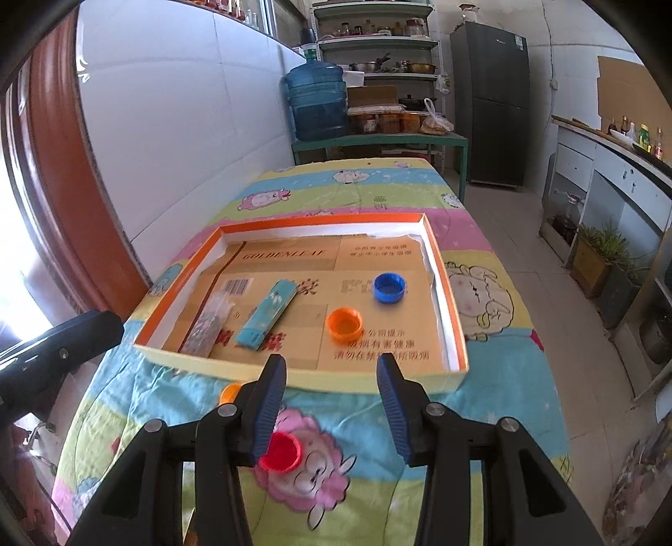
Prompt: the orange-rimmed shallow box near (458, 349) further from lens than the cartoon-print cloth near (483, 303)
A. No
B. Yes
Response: A. No

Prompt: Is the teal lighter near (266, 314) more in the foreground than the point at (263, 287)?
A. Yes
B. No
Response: A. Yes

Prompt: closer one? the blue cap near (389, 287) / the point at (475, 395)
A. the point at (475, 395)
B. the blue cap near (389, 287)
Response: A. the point at (475, 395)

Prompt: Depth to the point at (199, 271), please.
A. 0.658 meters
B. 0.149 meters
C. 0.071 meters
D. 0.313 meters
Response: D. 0.313 meters

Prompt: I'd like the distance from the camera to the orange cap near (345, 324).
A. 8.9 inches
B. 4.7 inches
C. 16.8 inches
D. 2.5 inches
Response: A. 8.9 inches

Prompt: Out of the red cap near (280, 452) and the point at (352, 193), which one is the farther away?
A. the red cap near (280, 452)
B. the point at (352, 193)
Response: B. the point at (352, 193)

